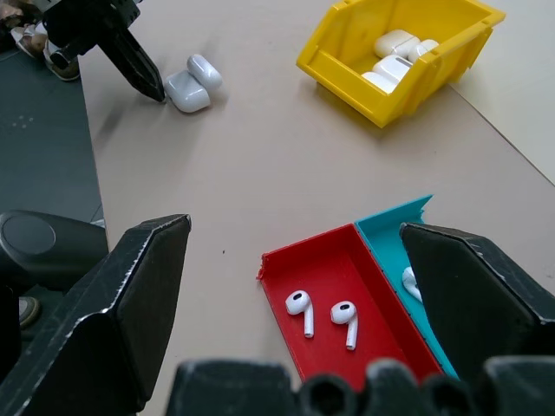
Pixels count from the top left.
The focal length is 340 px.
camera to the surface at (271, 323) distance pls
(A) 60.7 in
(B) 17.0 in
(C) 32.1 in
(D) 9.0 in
(D)
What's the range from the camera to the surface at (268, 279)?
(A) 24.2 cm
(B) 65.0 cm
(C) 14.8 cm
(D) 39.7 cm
(A)
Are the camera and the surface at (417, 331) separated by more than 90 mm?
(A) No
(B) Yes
(B)
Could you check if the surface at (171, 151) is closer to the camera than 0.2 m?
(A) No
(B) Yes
(A)
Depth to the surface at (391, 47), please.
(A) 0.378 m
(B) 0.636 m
(A)
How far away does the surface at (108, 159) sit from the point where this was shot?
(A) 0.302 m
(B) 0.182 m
(A)
